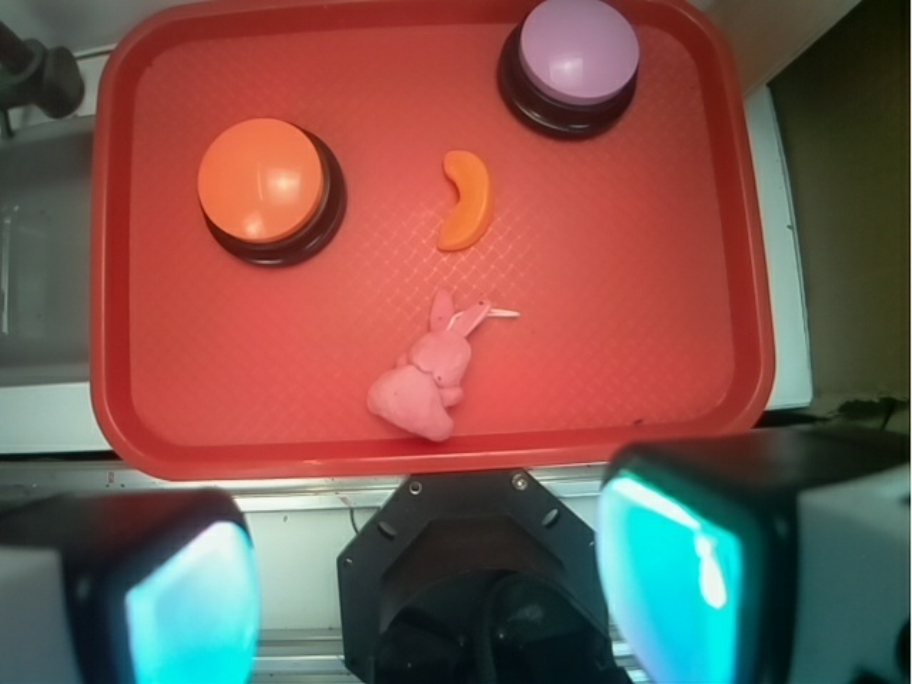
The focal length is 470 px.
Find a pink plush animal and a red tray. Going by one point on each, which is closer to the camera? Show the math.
Pink plush animal: at (428, 379), depth ≈ 25.3 cm
Red tray: at (640, 355), depth ≈ 28.7 cm
Compare the depths: 25.3 < 28.7
Answer: pink plush animal
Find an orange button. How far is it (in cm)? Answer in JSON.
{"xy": [258, 180], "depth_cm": 25.0}
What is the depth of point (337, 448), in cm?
27.7
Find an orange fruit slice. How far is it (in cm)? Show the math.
Position in the image: (468, 204)
Opposite edges: (463, 248), (468, 153)
Size in pixels = √((468 - 463)² + (248 - 153)²) = 95 px
True size ≈ 5.6 cm
Distance = focal length · true size / size in pixels = 470 · 5.6 / 95 = 27.7 cm
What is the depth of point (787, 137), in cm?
29.5
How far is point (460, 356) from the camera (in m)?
0.259
